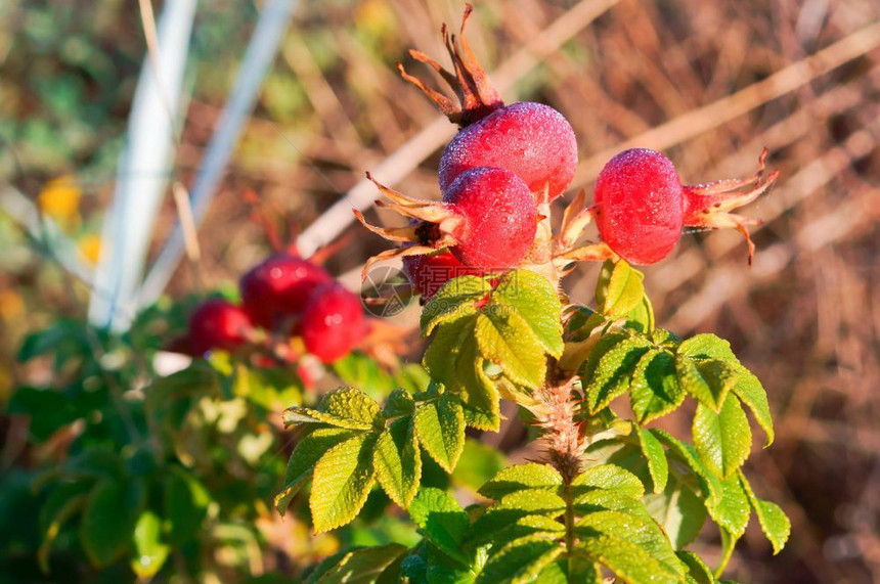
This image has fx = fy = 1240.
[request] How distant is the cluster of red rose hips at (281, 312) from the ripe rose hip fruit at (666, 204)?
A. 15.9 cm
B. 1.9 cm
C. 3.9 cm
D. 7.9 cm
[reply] A
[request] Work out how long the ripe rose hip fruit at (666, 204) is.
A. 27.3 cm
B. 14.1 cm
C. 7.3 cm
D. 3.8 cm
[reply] D
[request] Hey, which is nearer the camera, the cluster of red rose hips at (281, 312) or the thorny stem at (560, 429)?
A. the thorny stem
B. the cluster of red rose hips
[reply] A
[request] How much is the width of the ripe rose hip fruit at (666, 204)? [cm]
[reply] 2.0 cm.
